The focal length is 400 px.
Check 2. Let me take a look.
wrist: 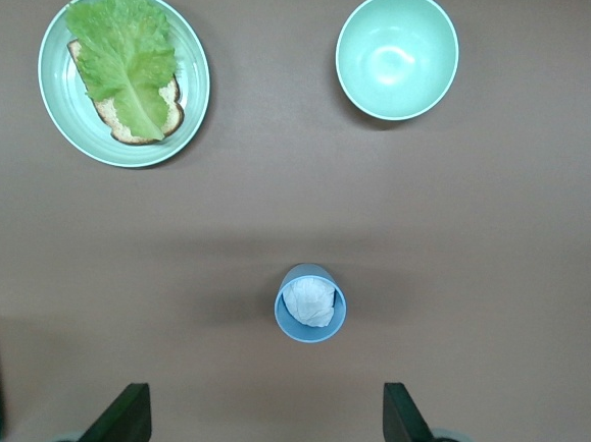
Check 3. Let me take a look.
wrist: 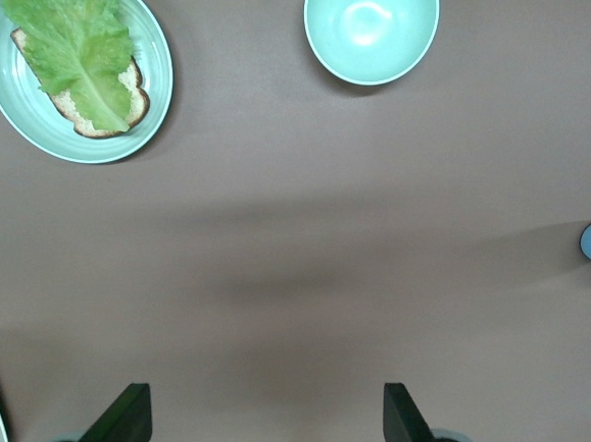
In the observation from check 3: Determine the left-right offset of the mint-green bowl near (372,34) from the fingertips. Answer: right: 97 millimetres
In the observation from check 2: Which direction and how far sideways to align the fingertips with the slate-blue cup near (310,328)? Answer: right: 31 millimetres
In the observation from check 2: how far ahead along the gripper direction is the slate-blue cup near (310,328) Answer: 306 millimetres
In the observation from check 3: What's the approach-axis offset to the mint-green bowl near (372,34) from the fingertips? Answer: 294 millimetres
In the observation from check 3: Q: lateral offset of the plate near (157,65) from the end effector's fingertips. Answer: left: 141 millimetres
